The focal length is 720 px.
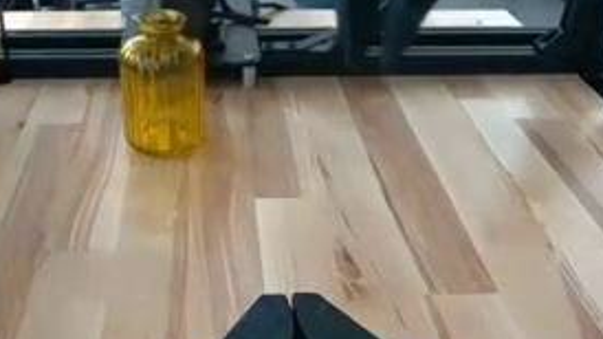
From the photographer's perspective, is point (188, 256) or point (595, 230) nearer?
point (188, 256)

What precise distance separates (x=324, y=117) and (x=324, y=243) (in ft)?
0.57

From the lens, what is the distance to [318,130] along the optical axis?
57.3 cm

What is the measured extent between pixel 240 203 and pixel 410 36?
15.4 centimetres

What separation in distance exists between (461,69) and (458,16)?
110 mm

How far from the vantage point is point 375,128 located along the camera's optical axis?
582 mm

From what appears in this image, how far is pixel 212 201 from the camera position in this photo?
47.9cm

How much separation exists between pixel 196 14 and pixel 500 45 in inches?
11.68

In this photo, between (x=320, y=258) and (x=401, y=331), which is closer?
(x=401, y=331)

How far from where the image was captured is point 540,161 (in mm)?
549

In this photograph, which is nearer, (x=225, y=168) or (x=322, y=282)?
(x=322, y=282)

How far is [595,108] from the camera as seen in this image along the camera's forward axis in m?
0.64

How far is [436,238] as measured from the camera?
45.6cm

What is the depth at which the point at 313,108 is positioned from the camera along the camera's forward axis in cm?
60.9

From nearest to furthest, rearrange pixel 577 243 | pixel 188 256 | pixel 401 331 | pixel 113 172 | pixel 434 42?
pixel 401 331, pixel 188 256, pixel 577 243, pixel 113 172, pixel 434 42

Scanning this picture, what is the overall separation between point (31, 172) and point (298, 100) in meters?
0.23

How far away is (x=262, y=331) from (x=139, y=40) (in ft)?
1.48

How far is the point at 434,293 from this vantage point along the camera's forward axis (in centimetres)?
41.1

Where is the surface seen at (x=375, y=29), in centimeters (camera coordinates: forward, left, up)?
(49.1, -4.8, 9.3)

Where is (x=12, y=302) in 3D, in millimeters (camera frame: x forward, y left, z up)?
(378, 161, -74)

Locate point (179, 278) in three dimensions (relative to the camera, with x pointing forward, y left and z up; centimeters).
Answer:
(40.7, 7.2, -6.3)

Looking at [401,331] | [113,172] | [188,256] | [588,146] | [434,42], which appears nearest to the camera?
[401,331]

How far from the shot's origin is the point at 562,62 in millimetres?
688
